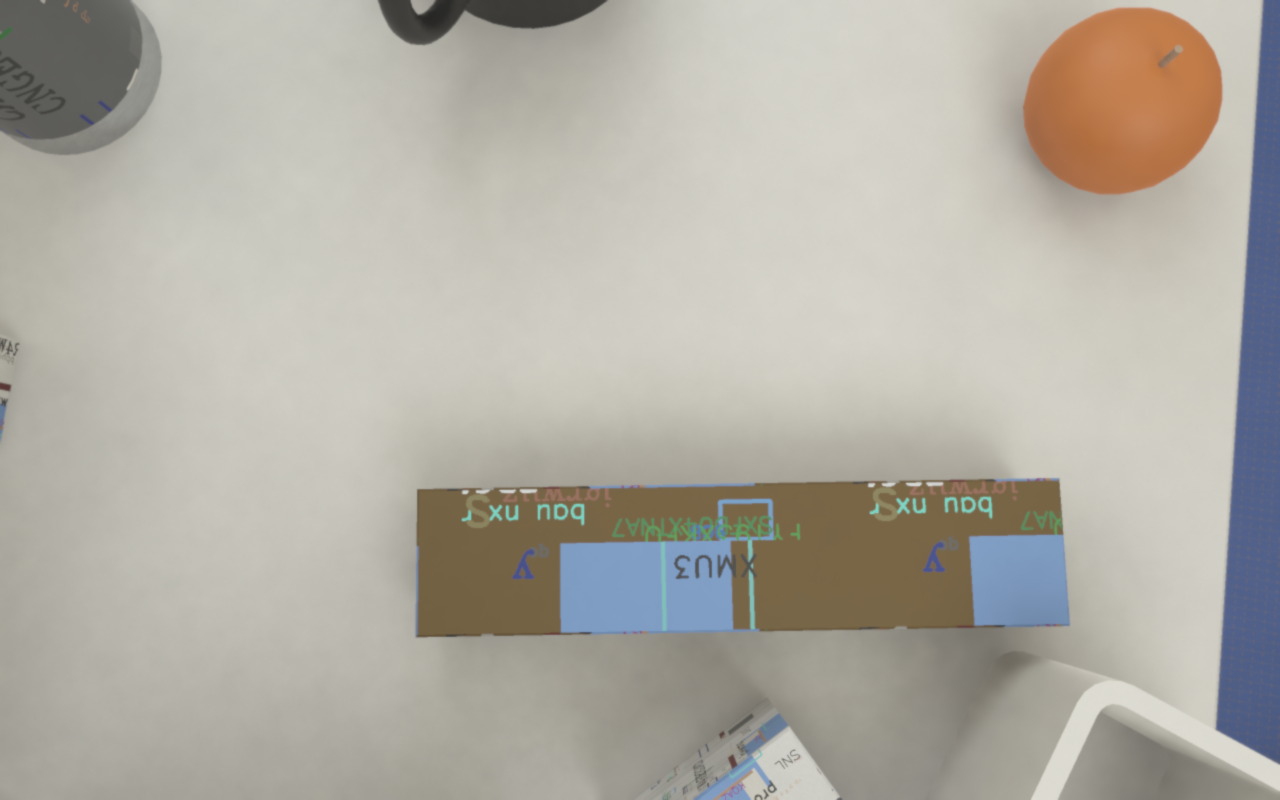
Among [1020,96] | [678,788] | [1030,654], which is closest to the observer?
[678,788]

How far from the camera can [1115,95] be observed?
319mm

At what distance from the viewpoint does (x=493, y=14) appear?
372 mm

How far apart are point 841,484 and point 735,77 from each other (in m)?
0.160

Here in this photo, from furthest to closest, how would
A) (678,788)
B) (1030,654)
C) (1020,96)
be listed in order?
1. (1020,96)
2. (1030,654)
3. (678,788)

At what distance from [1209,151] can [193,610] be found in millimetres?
402

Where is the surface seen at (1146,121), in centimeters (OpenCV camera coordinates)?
(16.0, -8.8, 31.8)

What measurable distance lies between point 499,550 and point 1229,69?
1.050ft

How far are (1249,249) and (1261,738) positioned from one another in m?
0.624

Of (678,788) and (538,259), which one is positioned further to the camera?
(538,259)

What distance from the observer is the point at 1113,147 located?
1.065 feet

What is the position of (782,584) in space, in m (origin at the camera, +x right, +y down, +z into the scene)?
(0.045, 0.058, 0.315)

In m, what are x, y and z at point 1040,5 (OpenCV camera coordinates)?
(0.151, -0.149, 0.379)

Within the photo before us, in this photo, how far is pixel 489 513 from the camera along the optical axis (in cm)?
31.8

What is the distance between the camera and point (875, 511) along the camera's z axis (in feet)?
1.043

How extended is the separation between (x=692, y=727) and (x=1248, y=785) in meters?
0.168

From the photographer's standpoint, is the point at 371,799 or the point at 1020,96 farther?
the point at 1020,96

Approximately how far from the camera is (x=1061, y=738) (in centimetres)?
27.5

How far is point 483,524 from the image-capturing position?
1.042ft

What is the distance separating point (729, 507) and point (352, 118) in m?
0.202

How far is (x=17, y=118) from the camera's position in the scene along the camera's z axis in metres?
0.340

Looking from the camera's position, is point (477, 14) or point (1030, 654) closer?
point (1030, 654)

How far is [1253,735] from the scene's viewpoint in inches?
49.10
